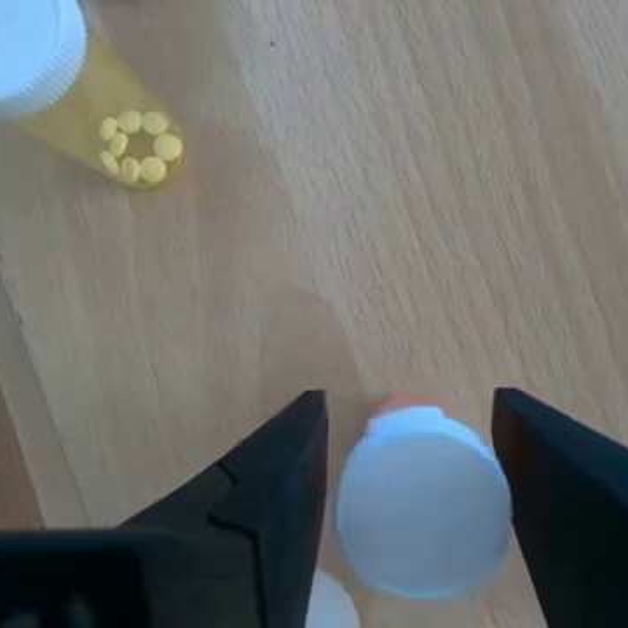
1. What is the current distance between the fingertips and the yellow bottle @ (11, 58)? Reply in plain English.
Straight-line range from the fingertips to the yellow bottle @ (11, 58): 9.2 centimeters.
